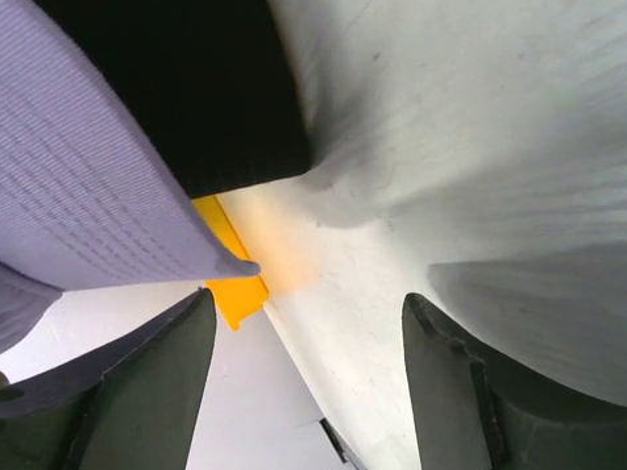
> how much left or right till im lined up with the lavender hat
Report lengths in centimeters. Digits only. Count right as positive.
-5.9
